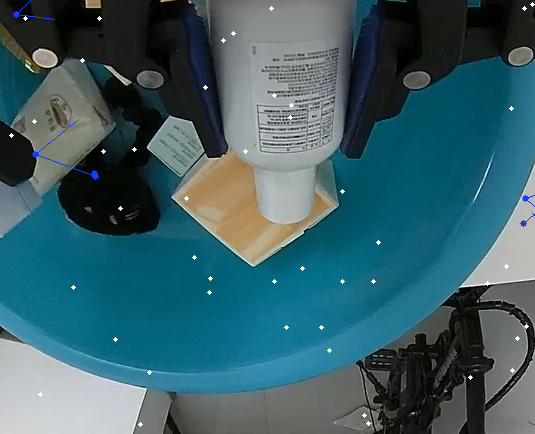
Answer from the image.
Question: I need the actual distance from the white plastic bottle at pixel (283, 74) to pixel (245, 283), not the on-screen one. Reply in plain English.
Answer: My estimate is 15.1 centimeters.

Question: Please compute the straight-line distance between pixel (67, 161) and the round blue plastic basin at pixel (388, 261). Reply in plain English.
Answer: It comes to 18.7 centimeters.

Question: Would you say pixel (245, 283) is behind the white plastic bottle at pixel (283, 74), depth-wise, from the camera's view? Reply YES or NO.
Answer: YES

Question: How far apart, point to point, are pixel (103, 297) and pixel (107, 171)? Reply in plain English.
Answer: It's about 8.0 centimeters.

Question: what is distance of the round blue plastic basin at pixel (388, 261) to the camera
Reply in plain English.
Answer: That's 15.8 centimeters.

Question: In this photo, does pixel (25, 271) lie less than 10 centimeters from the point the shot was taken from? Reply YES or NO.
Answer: NO

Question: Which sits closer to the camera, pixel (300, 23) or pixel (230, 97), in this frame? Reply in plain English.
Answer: I'd say pixel (300, 23).

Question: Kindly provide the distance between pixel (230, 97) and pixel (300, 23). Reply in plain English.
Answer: Roughly 2.9 centimeters.

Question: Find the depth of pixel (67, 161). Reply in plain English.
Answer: 19.1 centimeters, roughly.

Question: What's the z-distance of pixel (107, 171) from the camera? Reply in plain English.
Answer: The camera is 20.0 centimeters from pixel (107, 171).

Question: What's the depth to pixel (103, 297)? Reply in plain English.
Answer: 21.2 centimeters, roughly.

